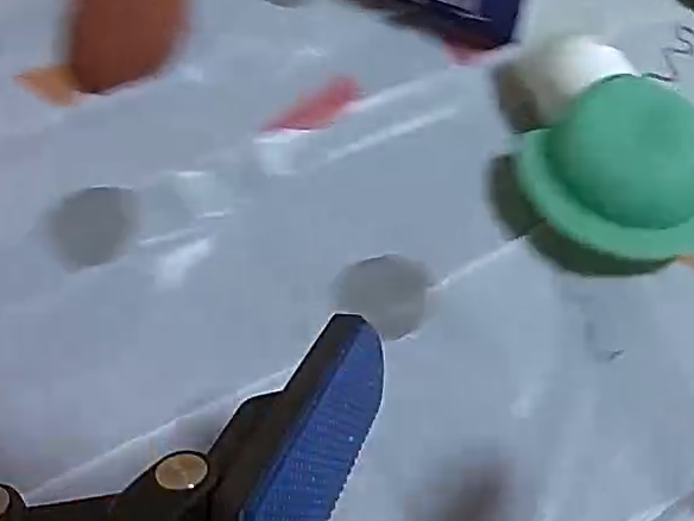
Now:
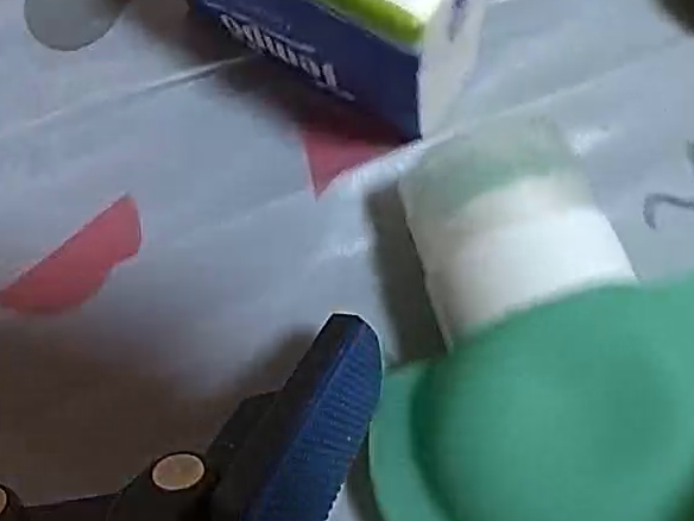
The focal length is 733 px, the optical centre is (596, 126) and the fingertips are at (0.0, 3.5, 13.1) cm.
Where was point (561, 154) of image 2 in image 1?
[600, 32]
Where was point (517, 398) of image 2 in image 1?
[599, 121]
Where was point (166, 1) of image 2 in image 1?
out of view
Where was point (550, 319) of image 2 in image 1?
[611, 87]
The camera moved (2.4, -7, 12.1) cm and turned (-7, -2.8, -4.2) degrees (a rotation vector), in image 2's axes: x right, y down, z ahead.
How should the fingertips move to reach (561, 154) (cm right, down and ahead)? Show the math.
Same point in image 1: (600, 32)
Lens distortion: small
Corrected for the turn = (600, 32) rotated by (7, 2.8, 4.2) degrees = (647, -59)
Disparity in y = -59 - 154 = -213 px
Pixels from centre = -59 - 126 = -185 px
Depth = (focal length · move down - pixels from centre · move ahead) / disparity = (733 · (-7) - (-185) · 12.1) / (-213) = (-5131 - (-2238.5)) / (-213) = -2892.5 / (-213) = 13.6 cm
Right of the camera = (x - centre x) · depth / focal length = (561 - 596) · 13.6 / 733 = -0.6 cm
Down from the camera = (y - centre y) · depth / focal length = (154 - 126) · 13.6 / 733 = 0.5 cm
Offset = (right, down, depth) - fingertips = (-0.6, 0.5, 13.6) - (0.0, 3.5, 13.1) = (-0.6, -3.0, 0.5) cm
Would closing now pinch that exact spot? no
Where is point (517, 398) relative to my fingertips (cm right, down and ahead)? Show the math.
Same point in image 1: (599, 121)
Lens distortion: noticeable, but triangulation still works here
Corrected for the turn = (599, 121) rotated by (7, 2.8, 4.2) degrees = (639, 32)
Disparity in y = 32 - 398 = -366 px
Pixels from centre = 32 - 126 = -94 px
Depth = (focal length · move down - pixels from centre · move ahead) / disparity = (733 · (-7) - (-94) · 12.1) / (-366) = (-5131 - (-1137.4)) / (-366) = -3993.6 / (-366) = 10.9 cm
Right of the camera ≈ -1.2 cm
Down from the camera ≈ 4.3 cm
Offset = (right, down, depth) - fingertips = (-1.2, 4.3, 10.9) - (0.0, 3.5, 13.1) = (-1.2, 0.8, -2.2) cm
Would closing now pinch that exact spot? yes
